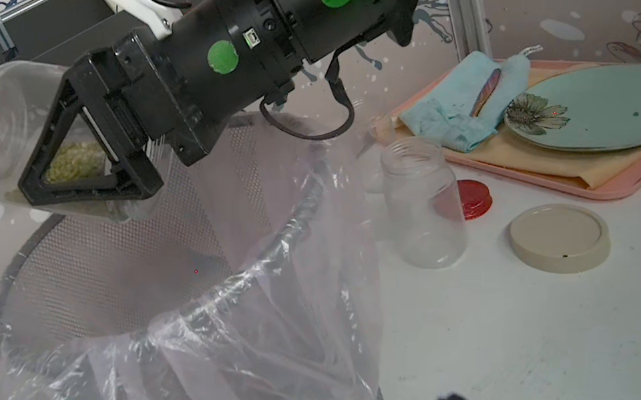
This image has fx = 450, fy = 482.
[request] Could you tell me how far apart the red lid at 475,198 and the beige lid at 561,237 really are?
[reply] The distance is about 11.2 cm.
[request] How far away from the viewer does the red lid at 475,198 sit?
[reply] Roughly 63.1 cm.
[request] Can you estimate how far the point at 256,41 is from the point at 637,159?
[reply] roughly 54.7 cm
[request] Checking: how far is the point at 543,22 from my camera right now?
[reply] 87.0 cm.
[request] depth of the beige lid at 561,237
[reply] About 53.8 cm.
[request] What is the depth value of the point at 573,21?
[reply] The camera is 84.1 cm from the point at 573,21.
